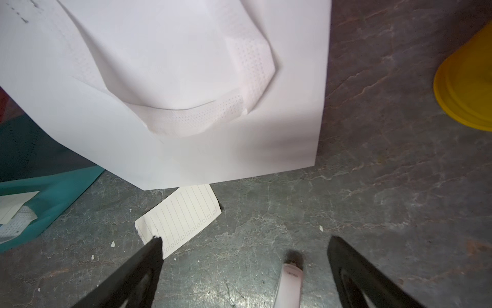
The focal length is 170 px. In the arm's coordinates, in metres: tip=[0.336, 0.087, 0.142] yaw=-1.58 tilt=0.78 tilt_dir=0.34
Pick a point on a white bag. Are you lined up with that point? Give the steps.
White bag: at (108, 67)
Where the gripper would land if lowered straight down: (278, 222)
Offset right in the picture ≈ -0.087 m
Offset up in the picture ≈ 0.106 m
Picture right, in the arm's axes = (cos(yaw), sin(yaw)) = (cos(-1.58), sin(-1.58)) = (-0.009, -1.000)
Picture up, in the arm's axes = (-sin(yaw), cos(yaw)) = (1.000, -0.009)
Move = offset right · picture right + offset up · picture up = -0.087 · (-0.009, -1.000) + 0.106 · (1.000, -0.009) = (0.107, 0.086) m
Goal = tip + move = (0.336, 0.087) + (0.107, 0.086) = (0.443, 0.173) m
Distance to move = √(0.107² + 0.086²) = 0.137 m
Lined up (within 0.02 m)? 0.137 ≥ 0.02, so no
